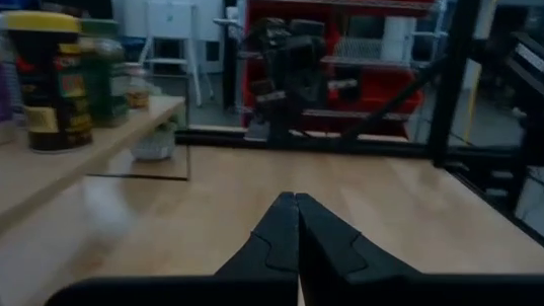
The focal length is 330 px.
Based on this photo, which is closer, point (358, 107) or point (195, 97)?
point (358, 107)

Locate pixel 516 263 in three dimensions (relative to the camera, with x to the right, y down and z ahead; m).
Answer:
(0.303, 0.138, 0.405)

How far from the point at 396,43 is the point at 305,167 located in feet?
7.005

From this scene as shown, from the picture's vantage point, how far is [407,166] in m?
0.716

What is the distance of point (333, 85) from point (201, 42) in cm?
401.4

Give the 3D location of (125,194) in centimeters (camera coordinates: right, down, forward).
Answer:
(-23.7, 6.6, 52.6)

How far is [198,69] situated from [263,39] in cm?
376.1

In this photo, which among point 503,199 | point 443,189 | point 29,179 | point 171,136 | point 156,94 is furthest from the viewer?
point 503,199

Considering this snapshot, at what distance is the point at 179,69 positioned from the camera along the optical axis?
14.193 ft

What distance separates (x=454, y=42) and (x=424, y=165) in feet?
0.866

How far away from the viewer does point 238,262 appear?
6.3 centimetres

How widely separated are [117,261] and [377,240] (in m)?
0.325

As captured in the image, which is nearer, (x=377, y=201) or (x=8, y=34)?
(x=8, y=34)

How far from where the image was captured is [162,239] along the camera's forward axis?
0.414 metres

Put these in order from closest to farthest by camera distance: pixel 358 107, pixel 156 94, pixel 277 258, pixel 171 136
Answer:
pixel 277 258 < pixel 156 94 < pixel 171 136 < pixel 358 107

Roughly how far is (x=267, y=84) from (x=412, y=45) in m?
2.242

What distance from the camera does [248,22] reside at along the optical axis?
197.4 cm

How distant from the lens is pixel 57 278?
33.8 cm

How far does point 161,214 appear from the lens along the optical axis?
47.4 cm

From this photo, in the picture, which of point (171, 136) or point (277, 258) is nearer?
point (277, 258)

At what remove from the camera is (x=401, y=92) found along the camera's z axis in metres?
0.755

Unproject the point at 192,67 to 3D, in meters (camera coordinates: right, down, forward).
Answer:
(-1.046, -1.132, 4.321)

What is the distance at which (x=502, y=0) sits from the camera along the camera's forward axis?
13.327 feet
